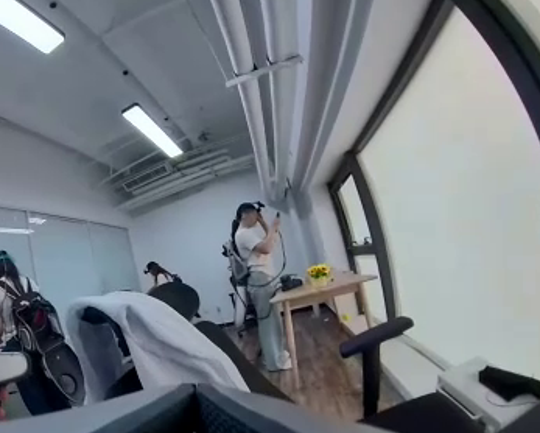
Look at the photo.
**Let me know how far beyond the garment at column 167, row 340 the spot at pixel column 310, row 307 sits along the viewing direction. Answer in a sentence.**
Relative to the camera, the spot at pixel column 310, row 307 is deeper than the garment at column 167, row 340 by 351 cm.

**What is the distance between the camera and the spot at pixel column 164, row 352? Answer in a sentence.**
The spot at pixel column 164, row 352 is at a depth of 31 cm.

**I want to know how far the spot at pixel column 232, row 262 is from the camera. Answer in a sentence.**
In this image, the depth of the spot at pixel column 232, row 262 is roughly 219 cm.

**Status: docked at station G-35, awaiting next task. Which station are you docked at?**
Station G-35.

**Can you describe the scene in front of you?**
I see an office-like room with white walls, exposed ceiling pipes and a wood-look floor. A person in a light top and a dark cap stands by a wooden table, and other people are further to the left. A big window runs along the right side, and there are chairs close to me, one with a pale cloth draped over it.

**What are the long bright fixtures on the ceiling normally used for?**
They are used to light up the room.

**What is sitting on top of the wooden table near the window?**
A bunch of yellow flowers is on the table, next to a dark object.

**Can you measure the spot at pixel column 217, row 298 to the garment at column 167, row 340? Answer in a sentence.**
The 3D distance between the spot at pixel column 217, row 298 and the garment at column 167, row 340 comes to 390 cm.

